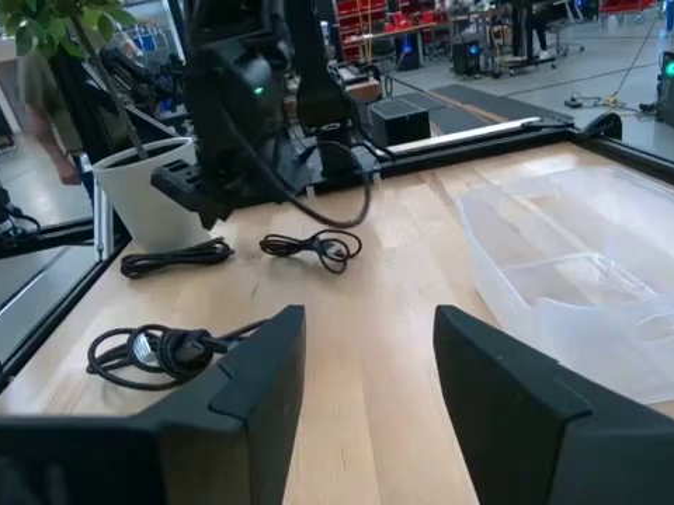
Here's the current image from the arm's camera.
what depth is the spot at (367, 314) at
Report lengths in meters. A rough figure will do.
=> Relative to the camera, the spot at (367, 314) sits at a depth of 0.42m.
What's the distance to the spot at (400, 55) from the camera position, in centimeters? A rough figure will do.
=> The spot at (400, 55) appears at a camera distance of 555cm.
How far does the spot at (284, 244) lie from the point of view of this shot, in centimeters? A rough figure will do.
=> In this image, the depth of the spot at (284, 244) is roughly 55cm.
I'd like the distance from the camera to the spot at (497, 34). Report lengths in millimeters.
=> The spot at (497, 34) sits 5781mm from the camera.
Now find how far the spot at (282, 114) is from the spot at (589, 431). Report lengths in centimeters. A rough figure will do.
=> The Euclidean distance from the spot at (589, 431) to the spot at (282, 114) measures 43cm.
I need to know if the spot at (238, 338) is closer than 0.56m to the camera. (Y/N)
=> Y
